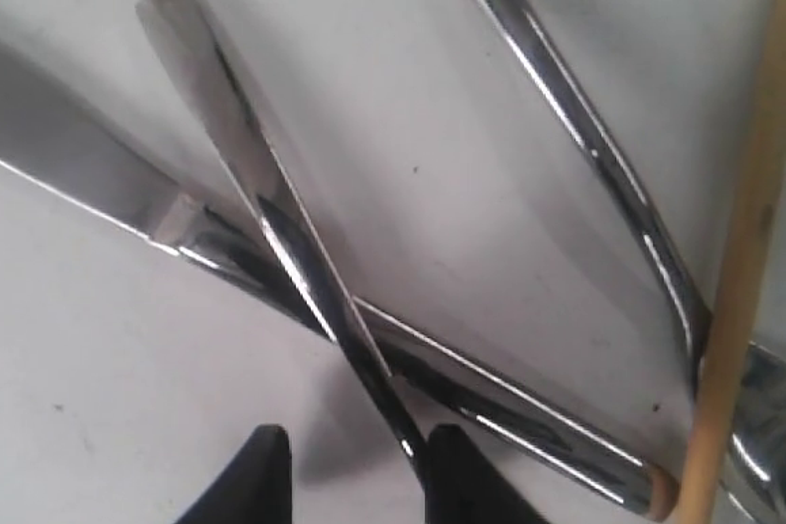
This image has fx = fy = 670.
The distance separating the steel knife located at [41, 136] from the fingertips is 8.2 cm.
